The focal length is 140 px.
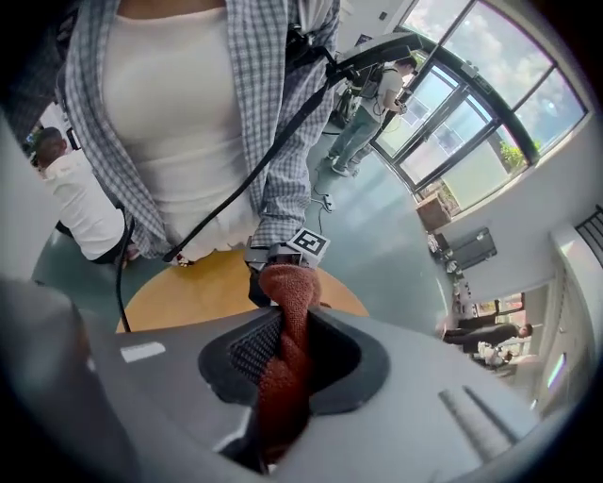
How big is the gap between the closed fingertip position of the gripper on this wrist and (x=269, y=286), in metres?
0.021

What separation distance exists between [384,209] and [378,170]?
102.2cm

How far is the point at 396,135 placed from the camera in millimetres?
2294

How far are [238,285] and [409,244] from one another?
2.466m

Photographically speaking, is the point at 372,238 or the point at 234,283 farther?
the point at 372,238

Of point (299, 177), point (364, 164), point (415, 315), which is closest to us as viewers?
point (299, 177)

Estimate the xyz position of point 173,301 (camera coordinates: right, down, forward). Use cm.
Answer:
(-37.1, 19.1, 31.8)

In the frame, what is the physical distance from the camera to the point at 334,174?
1.935 metres

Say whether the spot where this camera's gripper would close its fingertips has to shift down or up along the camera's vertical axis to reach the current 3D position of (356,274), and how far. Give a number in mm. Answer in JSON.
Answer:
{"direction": "down", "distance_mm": 343}

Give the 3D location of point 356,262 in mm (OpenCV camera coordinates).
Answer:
(631, 275, 1460)

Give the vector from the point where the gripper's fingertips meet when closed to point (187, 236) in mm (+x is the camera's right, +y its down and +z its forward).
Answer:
(-256, -56, 177)

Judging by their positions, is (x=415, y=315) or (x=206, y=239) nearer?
(x=206, y=239)

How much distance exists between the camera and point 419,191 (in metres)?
2.451

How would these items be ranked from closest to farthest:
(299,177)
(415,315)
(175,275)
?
(299,177)
(175,275)
(415,315)

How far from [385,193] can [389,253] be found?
3.758ft

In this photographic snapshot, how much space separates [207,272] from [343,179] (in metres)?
2.062

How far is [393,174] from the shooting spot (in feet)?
8.587

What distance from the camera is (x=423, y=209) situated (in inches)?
89.77

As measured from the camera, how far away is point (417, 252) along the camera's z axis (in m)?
1.926

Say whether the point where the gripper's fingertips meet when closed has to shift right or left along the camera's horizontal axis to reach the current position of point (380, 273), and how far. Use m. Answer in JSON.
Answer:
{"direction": "right", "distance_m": 0.979}

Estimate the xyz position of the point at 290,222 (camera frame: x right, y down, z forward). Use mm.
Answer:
(-16, -31, 286)

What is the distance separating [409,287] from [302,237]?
2126 mm

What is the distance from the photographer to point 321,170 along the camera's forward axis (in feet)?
6.134

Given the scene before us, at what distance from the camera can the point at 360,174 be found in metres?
2.160

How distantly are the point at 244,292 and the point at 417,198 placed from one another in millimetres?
3651

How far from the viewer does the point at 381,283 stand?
1471mm

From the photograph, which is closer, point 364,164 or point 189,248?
point 189,248
